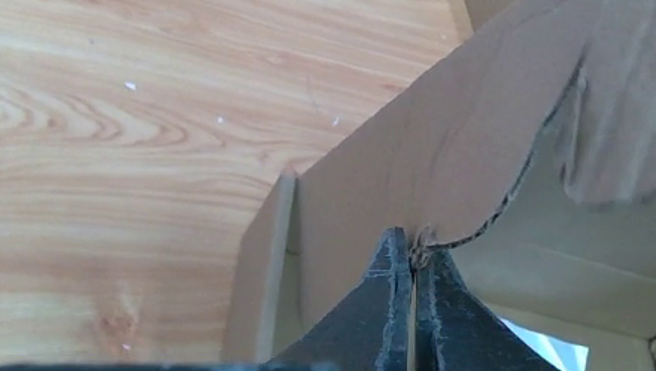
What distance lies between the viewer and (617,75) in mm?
102

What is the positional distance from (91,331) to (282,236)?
0.085m

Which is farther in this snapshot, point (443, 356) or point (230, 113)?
point (230, 113)

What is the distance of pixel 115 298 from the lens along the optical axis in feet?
0.882

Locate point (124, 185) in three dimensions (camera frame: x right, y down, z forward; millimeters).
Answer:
(-87, 0, 294)

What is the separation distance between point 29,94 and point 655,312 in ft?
1.025

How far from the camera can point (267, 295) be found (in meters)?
0.225

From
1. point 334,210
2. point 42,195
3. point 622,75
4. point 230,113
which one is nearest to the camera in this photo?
point 622,75

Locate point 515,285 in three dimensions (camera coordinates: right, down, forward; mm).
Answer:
(88, 47, 296)

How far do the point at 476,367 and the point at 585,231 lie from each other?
185 millimetres

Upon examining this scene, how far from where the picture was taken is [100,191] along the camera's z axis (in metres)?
0.289

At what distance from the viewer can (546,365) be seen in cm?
7.7

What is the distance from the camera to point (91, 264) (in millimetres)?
272

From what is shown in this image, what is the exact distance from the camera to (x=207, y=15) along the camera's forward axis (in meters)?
0.361

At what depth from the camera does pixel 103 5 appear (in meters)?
0.337

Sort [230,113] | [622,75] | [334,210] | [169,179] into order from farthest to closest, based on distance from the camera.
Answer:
[230,113]
[169,179]
[334,210]
[622,75]

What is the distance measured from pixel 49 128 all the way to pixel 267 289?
5.26 inches

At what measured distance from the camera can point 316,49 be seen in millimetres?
381

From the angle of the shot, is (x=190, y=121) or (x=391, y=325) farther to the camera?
(x=190, y=121)

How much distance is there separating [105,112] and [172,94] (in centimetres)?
3.3

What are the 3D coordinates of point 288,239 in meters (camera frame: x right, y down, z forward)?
(-0.013, 0.019, 0.240)

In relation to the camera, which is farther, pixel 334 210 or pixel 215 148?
pixel 215 148

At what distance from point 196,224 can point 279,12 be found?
5.89 inches
